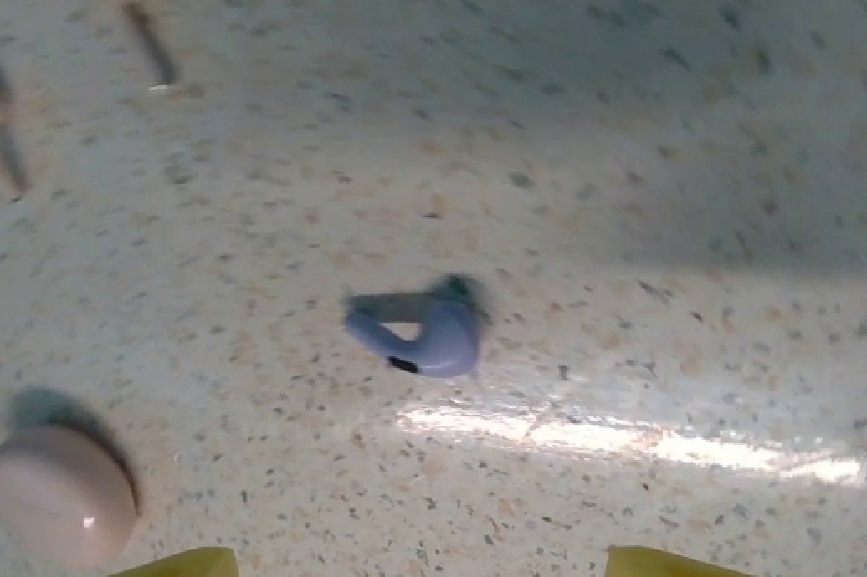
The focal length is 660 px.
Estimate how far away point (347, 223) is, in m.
0.145
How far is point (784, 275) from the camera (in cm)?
11.9
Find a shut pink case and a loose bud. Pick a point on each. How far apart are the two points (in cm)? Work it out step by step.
Shut pink case: at (61, 494), depth ≈ 19.1 cm
Loose bud: at (429, 337), depth ≈ 14.2 cm
Gap across the image ≈ 11.6 cm
Depth gap = 19.1 − 14.2 = 4.9 cm
Straight-line distance = √(gap across the image² + depth gap²) = √(11.6² + 4.9²) = 12.6 cm
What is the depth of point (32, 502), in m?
0.194
